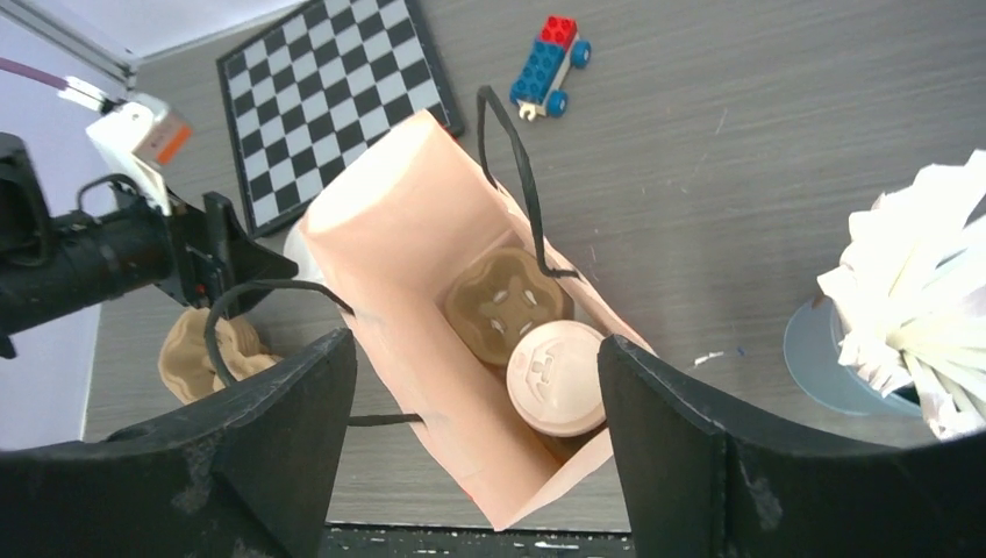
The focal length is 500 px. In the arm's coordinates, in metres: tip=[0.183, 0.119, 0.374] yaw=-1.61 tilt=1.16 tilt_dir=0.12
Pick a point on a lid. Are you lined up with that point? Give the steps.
Lid: pixel (552, 371)
Where the gripper would land, going straight down: (608, 394)
Gap right in the image ≈ -0.028 m
Gap up in the image ≈ 0.013 m
Image right, in the arm's axes = (cos(yaw), sin(yaw)) = (cos(-1.61), sin(-1.61)) = (-0.039, -0.999)
Image up, in the arm's axes = (-sin(yaw), cos(yaw)) = (0.999, -0.039)
Move = gap right * image right + gap up * image up = -0.028 * (-0.039, -0.999) + 0.013 * (0.999, -0.039) = (0.014, 0.027) m
Target = tip + move = (0.183, 0.119) + (0.014, 0.027) = (0.197, 0.146) m
Length of the move = sqrt(0.014^2 + 0.027^2) = 0.030 m
Lined up (within 0.02 m)? 0.030 >= 0.02, so no
